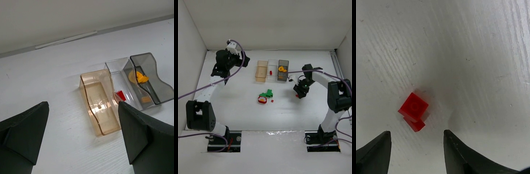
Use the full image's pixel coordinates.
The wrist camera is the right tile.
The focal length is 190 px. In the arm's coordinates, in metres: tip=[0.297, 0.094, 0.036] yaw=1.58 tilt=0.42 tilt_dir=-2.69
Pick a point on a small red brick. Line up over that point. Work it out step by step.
Small red brick: pixel (413, 108)
Where the gripper would land: (418, 130)
Offset right in the picture ≈ -0.003 m
Offset up in the picture ≈ 0.020 m
Picture right, in the arm's axes = (cos(yaw), sin(yaw)) = (cos(1.58), sin(1.58)) = (-0.009, 1.000)
Picture up, in the arm's axes = (-sin(yaw), cos(yaw)) = (-1.000, -0.009)
Move = offset right × picture right + offset up × picture up = -0.003 × (-0.009, 1.000) + 0.020 × (-1.000, -0.009) = (-0.020, -0.003) m
Target = tip + move = (0.297, 0.094) + (-0.020, -0.003) = (0.277, 0.091) m
Length of the move = √((-0.020)² + (-0.003)²) = 0.02022 m
Lined up before moving (within 0.02 m)? 0.02022 ≥ 0.02, so no
